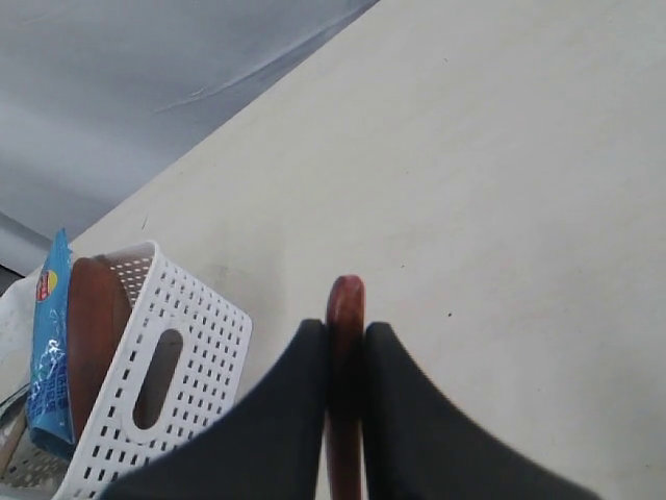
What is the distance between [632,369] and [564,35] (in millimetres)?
206

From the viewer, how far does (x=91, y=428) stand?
253mm

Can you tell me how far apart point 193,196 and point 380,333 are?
0.429 m

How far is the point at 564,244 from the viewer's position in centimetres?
24.2

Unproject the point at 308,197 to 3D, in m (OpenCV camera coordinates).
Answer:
(-0.018, -0.024, 0.389)

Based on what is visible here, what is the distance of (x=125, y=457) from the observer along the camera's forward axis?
26.7cm

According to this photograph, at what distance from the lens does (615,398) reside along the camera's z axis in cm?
19.8

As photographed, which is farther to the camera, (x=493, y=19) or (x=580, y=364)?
(x=493, y=19)

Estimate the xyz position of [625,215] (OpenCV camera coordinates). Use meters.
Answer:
(0.131, -0.006, 0.231)

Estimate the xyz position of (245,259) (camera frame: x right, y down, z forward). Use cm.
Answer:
(-6.8, 2.4, 39.8)

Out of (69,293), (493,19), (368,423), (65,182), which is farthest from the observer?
(65,182)

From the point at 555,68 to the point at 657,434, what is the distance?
20.5cm

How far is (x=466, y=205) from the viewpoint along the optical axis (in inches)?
11.39

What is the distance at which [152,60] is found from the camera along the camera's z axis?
2.570ft

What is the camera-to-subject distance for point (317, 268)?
1.115ft

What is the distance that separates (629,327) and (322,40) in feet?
2.295

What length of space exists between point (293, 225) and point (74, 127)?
61.3cm

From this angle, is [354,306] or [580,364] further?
[580,364]

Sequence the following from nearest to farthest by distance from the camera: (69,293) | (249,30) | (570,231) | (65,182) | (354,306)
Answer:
(354,306)
(570,231)
(69,293)
(249,30)
(65,182)

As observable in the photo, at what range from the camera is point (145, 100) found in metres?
0.824

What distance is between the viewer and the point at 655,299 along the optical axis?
0.207 meters

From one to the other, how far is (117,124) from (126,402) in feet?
2.209

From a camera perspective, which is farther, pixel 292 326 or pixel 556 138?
pixel 292 326
